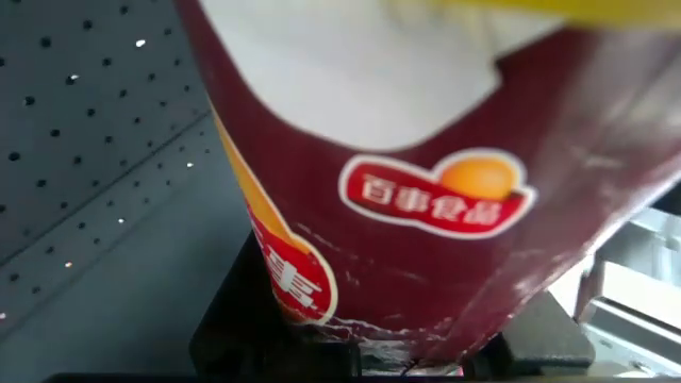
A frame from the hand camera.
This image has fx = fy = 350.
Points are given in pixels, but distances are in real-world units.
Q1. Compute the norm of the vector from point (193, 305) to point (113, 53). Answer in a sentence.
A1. Measured point to point, point (193, 305) and point (113, 53) are 7.4 inches apart.

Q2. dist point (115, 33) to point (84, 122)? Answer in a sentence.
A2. Measured in 3D, the distance from point (115, 33) to point (84, 122) is 2.5 inches.

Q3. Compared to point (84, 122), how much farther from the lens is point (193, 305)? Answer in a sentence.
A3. Seen from the camera, point (193, 305) lies further off than point (84, 122) by about 1.5 inches.

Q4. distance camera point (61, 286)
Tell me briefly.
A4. Point (61, 286) is at a depth of 10.7 inches.

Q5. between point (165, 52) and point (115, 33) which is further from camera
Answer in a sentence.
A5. Between point (165, 52) and point (115, 33), the object deeper in the scene is point (165, 52).

